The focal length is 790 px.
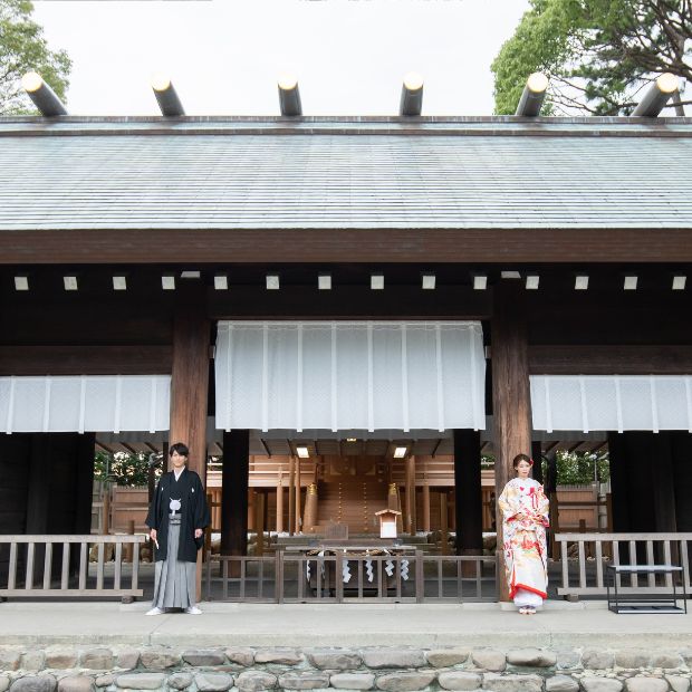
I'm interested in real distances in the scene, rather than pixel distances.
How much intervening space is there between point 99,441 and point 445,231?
8705 millimetres

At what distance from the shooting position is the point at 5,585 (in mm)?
8320

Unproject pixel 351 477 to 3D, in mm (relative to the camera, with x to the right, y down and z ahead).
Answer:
(116, 3035, 18312)

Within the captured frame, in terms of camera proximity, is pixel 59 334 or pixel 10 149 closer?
pixel 59 334

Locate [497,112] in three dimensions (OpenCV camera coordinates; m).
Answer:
(4.10, -6.34, 21.45)

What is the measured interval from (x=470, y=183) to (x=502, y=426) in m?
2.23

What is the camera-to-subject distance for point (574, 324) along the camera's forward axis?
7.16 metres

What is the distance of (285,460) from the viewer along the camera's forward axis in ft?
59.5

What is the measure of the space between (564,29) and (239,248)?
16.6 metres

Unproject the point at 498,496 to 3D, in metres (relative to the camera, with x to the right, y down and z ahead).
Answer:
(1.31, 1.29, 6.81)

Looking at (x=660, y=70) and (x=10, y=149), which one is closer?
(x=10, y=149)

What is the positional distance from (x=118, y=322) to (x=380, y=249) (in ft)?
8.52

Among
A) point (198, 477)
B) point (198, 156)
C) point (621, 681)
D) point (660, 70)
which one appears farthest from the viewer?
point (660, 70)

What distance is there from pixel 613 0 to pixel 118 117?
13.0 m

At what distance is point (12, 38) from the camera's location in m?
21.4

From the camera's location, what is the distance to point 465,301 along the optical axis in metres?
7.02

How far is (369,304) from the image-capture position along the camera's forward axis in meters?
7.01

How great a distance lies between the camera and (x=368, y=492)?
59.9 ft

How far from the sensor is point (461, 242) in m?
6.02

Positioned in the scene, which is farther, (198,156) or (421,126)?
(421,126)

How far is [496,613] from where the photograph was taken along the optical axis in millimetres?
6320

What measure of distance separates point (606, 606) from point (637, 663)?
4.36 feet

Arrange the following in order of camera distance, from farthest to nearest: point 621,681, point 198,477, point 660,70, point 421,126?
point 660,70
point 421,126
point 198,477
point 621,681
